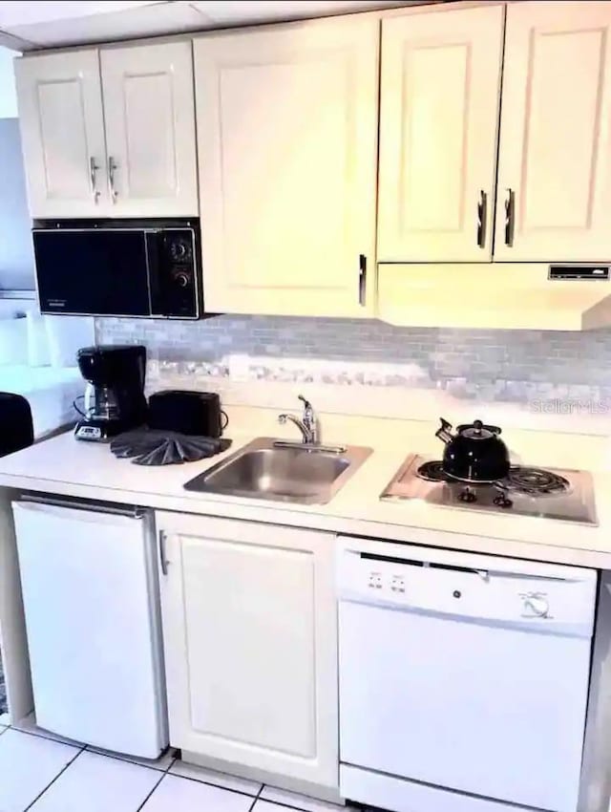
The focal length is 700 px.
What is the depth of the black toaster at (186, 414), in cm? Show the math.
Opposite edges: (146, 408), (228, 417)
Physical span ~ 27.3 cm
Span in pixels = sqrt((228 - 146)**2 + (417 - 408)**2) = 82 px
Distance = focal length * physical span / span in pixels = 700 * 27.3 / 82 = 233.0 cm
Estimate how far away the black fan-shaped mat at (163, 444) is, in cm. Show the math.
Opposite edges: (112, 440), (222, 452)
Physical span ~ 35.0 cm
Span in pixels = sqrt((222 - 112)**2 + (452 - 440)**2) = 111 px
Distance = focal length * physical span / span in pixels = 700 * 35.0 / 111 = 220.7 cm
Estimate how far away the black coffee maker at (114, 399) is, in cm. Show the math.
Opposite edges: (107, 345), (107, 440)
Physical span ~ 32.4 cm
Span in pixels = 440 - 345 = 95 px
Distance = focal length * physical span / span in pixels = 700 * 32.4 / 95 = 238.7 cm
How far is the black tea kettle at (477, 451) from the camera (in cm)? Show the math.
Opposite edges: (442, 453), (509, 453)
Physical span ~ 18.1 cm
Span in pixels = 509 - 442 = 67 px
Distance = focal length * physical span / span in pixels = 700 * 18.1 / 67 = 189.1 cm
